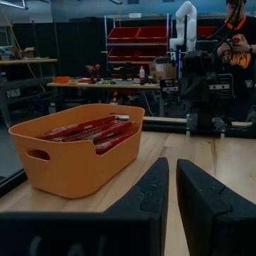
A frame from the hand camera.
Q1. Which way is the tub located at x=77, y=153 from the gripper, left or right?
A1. Left.

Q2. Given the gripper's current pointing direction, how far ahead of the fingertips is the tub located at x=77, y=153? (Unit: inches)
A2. ~9.9 in.

